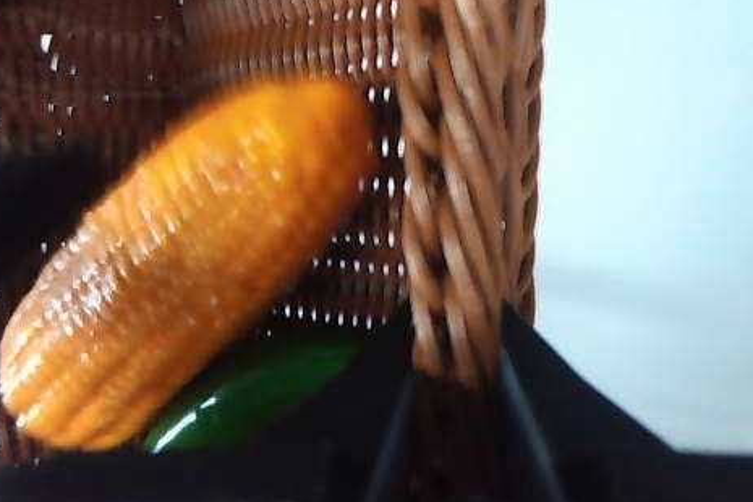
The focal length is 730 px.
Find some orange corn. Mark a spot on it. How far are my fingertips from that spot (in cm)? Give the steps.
Where the fingertips would meet: pixel (454, 310), depth ≈ 13.4 cm
Orange corn: pixel (217, 219), depth ≈ 16.3 cm
Forward = object depth − fingertip depth = 16.3 − 13.4 = 2.9 cm
Right of the fingertips ≈ -5.3 cm
Down from the fingertips ≈ -1.5 cm
Straight-line distance = √(forward² + right² + down²) = √(2.9² + (-5.3)² + (-1.5)²) = 6.2 cm
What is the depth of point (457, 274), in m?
0.104
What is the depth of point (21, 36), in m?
0.216
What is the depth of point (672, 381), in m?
0.268
